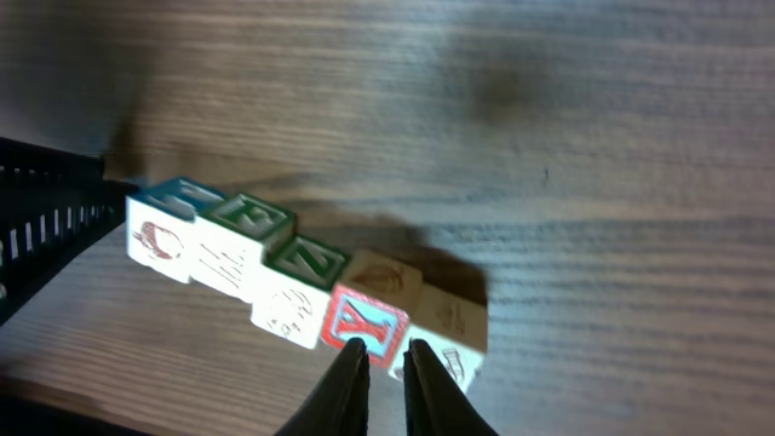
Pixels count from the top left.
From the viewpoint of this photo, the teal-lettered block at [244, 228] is fifteen centimetres away.
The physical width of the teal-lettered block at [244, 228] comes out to three centimetres.
